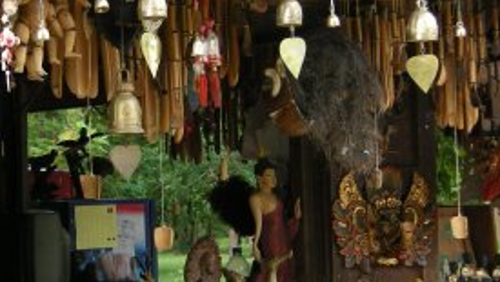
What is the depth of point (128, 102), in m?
4.005
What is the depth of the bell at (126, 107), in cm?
405.0
